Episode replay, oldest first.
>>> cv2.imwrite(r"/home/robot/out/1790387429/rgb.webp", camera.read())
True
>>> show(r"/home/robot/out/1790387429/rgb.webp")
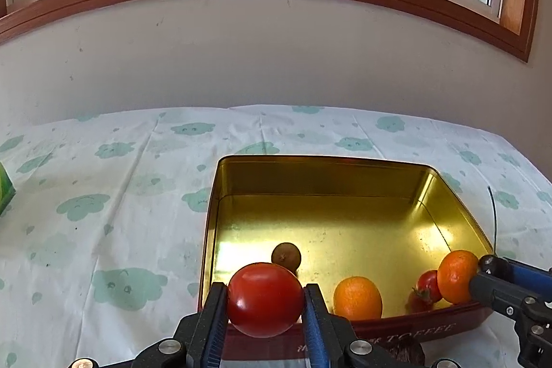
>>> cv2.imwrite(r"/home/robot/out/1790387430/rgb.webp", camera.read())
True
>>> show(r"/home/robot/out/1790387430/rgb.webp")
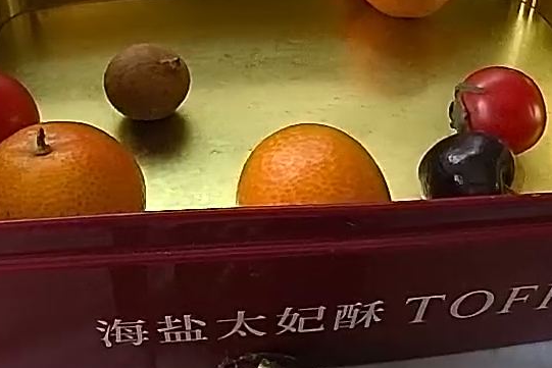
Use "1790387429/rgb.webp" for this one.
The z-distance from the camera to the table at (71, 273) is 22 centimetres.
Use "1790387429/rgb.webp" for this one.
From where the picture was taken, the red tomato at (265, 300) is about 10 centimetres away.
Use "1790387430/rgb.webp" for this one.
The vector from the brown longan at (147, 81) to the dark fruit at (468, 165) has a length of 9 centimetres.
